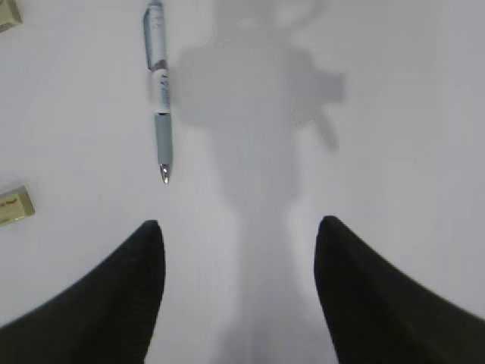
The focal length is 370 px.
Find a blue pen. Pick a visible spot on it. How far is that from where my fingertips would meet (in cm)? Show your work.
Where the fingertips would meet: pixel (240, 245), depth ≈ 12.1 cm
Blue pen: pixel (158, 91), depth ≈ 28.1 cm
Forward = object depth - fingertip depth = 28.1 - 12.1 = 16.0 cm
Right of the fingertips ≈ -6.4 cm
Down from the fingertips ≈ -8.3 cm
Distance = √(forward² + right² + down²) = √(16.0² + (-6.4)² + (-8.3)²) = 19.1 cm
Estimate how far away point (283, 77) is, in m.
0.28
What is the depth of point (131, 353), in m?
0.09
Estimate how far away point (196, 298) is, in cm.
30.1
